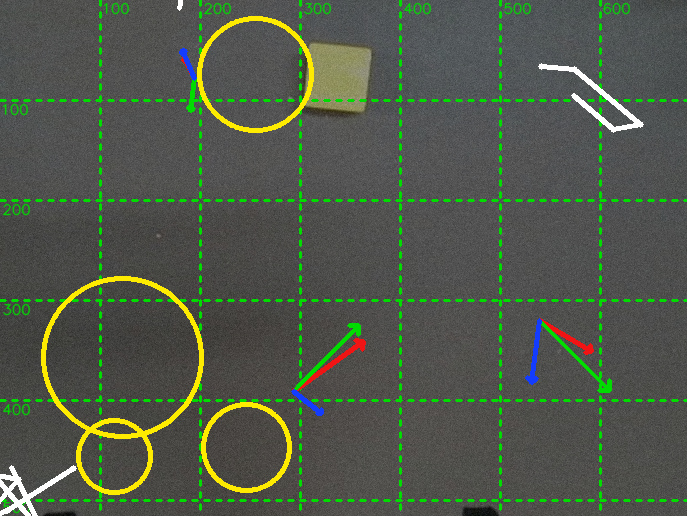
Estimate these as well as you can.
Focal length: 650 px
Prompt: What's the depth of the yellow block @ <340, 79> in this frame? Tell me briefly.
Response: Roughly 0.521 metres.

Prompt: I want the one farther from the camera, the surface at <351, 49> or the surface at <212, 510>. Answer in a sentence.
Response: The farther one is the surface at <212, 510>.

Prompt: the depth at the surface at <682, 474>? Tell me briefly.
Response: 0.650 metres, roughly.

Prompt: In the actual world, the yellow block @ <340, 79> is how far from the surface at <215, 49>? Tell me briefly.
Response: ~0.119 metres

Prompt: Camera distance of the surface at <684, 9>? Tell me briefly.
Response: Roughly 0.555 metres.

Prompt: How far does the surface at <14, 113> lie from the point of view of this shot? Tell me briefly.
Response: 0.567 metres.

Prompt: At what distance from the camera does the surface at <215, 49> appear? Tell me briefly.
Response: Close to 0.558 metres.

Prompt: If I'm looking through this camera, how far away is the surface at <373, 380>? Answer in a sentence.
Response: It's about 0.625 metres away.

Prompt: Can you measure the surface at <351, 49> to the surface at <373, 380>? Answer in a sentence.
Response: My estimate is 0.302 metres.

